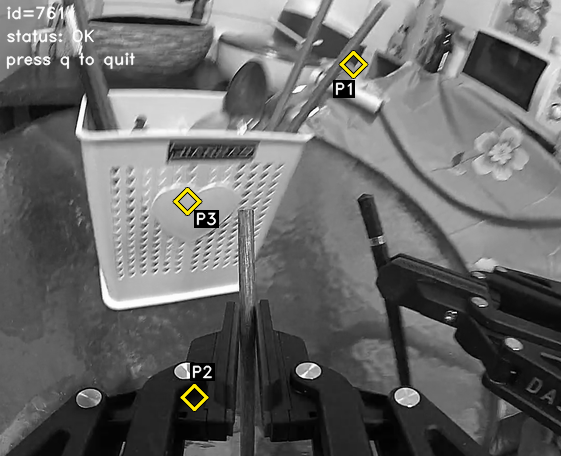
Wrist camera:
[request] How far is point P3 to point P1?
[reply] About 1006mm.
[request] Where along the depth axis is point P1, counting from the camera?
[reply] About 975mm.
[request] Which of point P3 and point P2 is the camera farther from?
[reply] Point P3.
